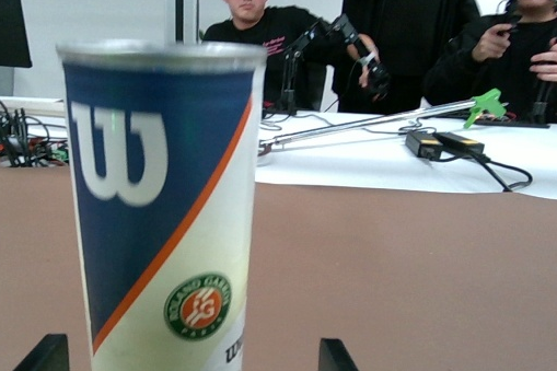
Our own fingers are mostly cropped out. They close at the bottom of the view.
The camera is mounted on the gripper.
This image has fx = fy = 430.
Input: how far to strafe and how far to raise or lower to aim at the can at pixel 163,117
A: left: 0.7 centimeters / down: 9.0 centimeters B: left: 0.7 centimeters / up: 9.0 centimeters
Output: B
